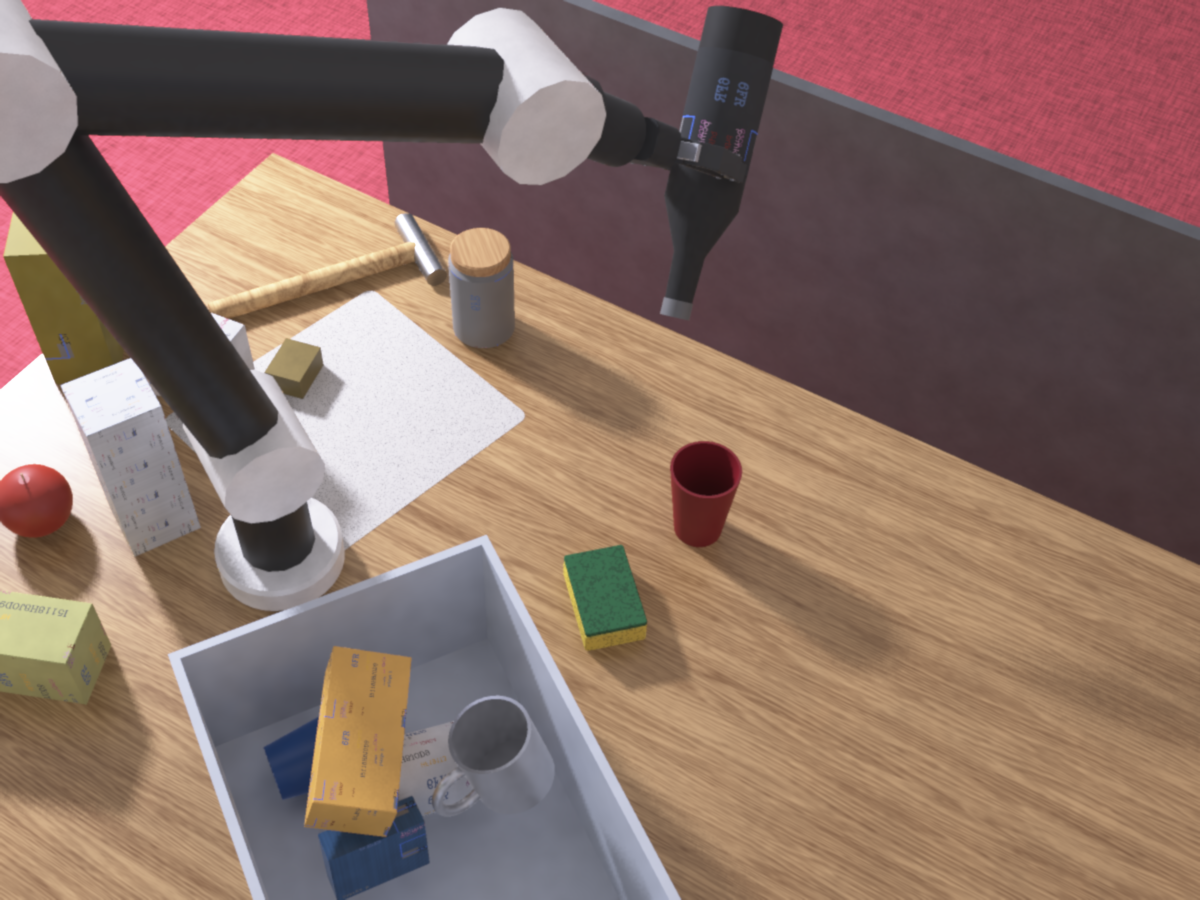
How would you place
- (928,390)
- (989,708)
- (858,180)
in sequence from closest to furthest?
(989,708), (858,180), (928,390)

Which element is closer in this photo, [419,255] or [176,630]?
[176,630]

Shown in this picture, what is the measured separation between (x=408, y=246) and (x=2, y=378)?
3.699ft

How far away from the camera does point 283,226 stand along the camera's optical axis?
5.982ft

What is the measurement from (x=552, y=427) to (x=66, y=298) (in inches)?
21.51

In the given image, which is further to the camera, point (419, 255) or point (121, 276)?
point (419, 255)

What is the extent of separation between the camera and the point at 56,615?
1.37 metres

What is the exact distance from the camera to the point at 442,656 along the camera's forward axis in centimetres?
143.8

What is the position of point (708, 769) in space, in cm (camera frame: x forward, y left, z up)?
(137.4, -10.4, -30.7)

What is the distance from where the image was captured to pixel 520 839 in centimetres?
132.1

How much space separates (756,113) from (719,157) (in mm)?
120

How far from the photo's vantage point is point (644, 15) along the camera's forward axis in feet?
10.71

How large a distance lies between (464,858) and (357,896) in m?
0.10

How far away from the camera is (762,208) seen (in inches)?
72.89

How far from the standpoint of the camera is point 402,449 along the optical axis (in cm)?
160.4

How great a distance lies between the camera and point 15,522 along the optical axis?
1.47m

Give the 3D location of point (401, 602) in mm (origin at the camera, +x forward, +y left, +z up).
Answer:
(1332, 185, -142)
